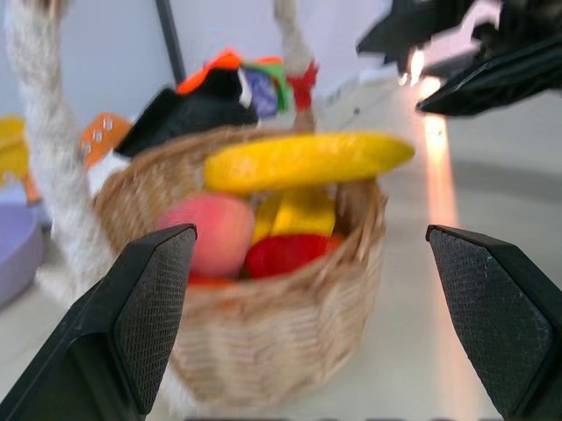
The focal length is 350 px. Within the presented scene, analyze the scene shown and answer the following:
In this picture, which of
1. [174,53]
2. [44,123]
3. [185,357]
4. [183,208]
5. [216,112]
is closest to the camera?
[44,123]

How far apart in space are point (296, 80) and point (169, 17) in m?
0.824

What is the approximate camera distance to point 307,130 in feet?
0.913

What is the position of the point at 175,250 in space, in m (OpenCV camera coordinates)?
(-0.027, 0.010, 0.088)

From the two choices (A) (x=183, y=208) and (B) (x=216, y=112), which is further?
(B) (x=216, y=112)

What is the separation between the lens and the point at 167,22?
35.33 inches

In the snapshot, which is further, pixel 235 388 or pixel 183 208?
pixel 183 208

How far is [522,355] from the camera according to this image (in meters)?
0.064

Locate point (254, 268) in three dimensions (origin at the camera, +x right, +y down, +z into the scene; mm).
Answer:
(-17, 37, 222)

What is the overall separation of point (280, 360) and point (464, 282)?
0.386 feet

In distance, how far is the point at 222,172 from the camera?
23.5 cm

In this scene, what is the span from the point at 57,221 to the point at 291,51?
0.577 feet

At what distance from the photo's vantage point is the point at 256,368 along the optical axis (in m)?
0.174

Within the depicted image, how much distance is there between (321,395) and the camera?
20.6 centimetres

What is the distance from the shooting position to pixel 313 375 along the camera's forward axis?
0.200 m

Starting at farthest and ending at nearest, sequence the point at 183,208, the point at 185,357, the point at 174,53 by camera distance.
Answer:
1. the point at 174,53
2. the point at 183,208
3. the point at 185,357

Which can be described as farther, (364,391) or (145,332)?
(364,391)

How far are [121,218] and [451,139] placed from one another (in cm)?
43.6

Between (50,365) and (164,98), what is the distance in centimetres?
39.8

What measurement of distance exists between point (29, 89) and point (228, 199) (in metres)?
0.136

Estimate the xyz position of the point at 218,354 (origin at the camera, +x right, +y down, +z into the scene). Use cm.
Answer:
(-2.9, 6.7, 16.1)

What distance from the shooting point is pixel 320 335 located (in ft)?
0.600

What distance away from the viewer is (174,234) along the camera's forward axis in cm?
9.0
